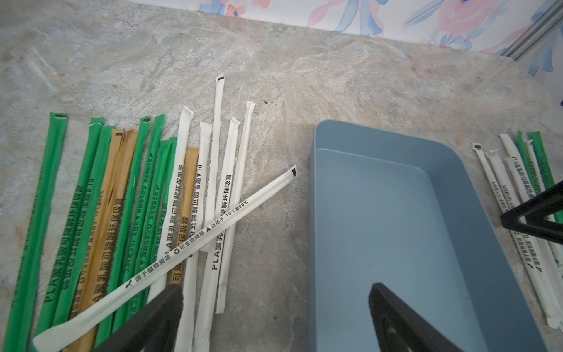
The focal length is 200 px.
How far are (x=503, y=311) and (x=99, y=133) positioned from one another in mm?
420

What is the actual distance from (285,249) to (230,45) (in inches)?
12.84

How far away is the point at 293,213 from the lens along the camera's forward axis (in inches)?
8.19

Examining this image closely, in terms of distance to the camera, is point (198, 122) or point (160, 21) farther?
point (160, 21)

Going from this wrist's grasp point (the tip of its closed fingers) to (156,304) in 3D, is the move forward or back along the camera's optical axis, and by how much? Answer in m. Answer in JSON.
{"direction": "back", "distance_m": 0.017}

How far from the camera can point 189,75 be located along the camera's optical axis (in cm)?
28.5

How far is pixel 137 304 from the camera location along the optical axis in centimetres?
15.1

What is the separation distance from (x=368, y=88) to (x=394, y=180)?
0.598ft

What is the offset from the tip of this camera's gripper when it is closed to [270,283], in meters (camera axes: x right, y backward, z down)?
(-0.007, -0.078, 0.036)

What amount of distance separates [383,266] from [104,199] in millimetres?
267

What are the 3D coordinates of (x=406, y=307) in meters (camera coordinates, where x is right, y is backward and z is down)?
(0.049, -0.076, 0.046)

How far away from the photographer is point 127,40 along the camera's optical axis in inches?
11.75

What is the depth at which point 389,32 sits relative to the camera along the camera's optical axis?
0.473m

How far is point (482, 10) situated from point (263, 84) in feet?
1.914

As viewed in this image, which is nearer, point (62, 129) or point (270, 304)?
point (270, 304)

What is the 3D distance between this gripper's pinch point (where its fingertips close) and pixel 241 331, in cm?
8.9

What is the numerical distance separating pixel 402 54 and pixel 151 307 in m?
0.560

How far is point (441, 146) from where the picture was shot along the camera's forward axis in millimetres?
246

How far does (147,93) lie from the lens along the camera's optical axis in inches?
10.04

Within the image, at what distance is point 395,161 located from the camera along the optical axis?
258 millimetres

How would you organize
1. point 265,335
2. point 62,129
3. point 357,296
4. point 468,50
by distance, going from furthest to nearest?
point 468,50
point 62,129
point 357,296
point 265,335

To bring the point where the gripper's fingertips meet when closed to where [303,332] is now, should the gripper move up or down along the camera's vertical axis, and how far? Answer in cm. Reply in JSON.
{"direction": "down", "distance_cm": 6.7}

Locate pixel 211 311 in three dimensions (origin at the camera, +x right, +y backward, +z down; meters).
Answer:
(-0.053, -0.156, 0.099)

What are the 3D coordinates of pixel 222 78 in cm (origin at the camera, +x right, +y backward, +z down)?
(-8.1, -28.6, -13.6)

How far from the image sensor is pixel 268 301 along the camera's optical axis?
0.546 ft

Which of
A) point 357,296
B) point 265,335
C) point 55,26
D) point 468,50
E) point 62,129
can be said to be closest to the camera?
point 265,335

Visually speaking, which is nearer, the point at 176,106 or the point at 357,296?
the point at 357,296
